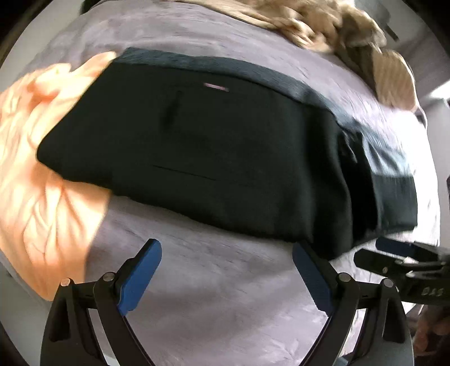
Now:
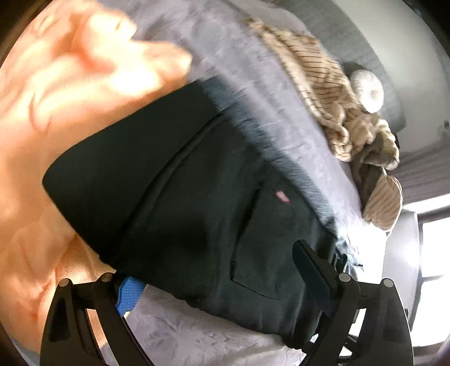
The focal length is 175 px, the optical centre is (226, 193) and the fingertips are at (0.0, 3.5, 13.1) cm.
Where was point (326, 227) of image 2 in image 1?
[306, 103]
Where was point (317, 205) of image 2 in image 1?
[272, 81]
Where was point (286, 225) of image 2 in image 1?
[231, 108]
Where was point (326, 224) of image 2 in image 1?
[303, 99]
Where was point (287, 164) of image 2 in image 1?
[208, 61]
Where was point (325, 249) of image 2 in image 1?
[318, 126]
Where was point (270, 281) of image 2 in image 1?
[231, 168]
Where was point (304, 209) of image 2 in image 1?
[256, 90]
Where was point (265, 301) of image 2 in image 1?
[231, 190]
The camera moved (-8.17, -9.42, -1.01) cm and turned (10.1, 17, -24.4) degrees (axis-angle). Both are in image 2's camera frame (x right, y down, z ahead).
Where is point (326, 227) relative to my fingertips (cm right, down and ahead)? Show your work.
Match in image 1: (306, 103)
Lens distortion: large, but it mostly cancels out here
Corrected for the turn = (306, 103) rotated by (-10.1, -17, 24.4) degrees = (267, 169)
Shift in x = 267 − 326 = -59 px
Pixels from centre = 267 − 226 = 41 px
Depth = (focal length × move right − pixels from centre × move ahead) / shift = (175 × (-8.17) − 41 × (-1.01)) / (-59) = (-1429.75 − (-41.41)) / (-59) = -1388.34 / (-59) = 23.5 cm
Right of the camera ≈ 15.5 cm
Down from the camera ≈ 5.4 cm
Offset = (right, down, depth) − fingertips = (15.5, 5.4, 23.5) − (0.0, 3.5, 13.1) = (15.5, 1.9, 10.4) cm
Between the fingers? no
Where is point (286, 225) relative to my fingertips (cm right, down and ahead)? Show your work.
Match in image 1: (231, 108)
Lens distortion: too large to triangulate
Depth by eye ≈ 18.3 cm
Right of the camera ≈ 6.7 cm
Down from the camera ≈ 3.6 cm
Offset = (right, down, depth) − fingertips = (6.7, 3.6, 18.3) − (0.0, 3.5, 13.1) = (6.7, 0.1, 5.2) cm
Between the fingers? no
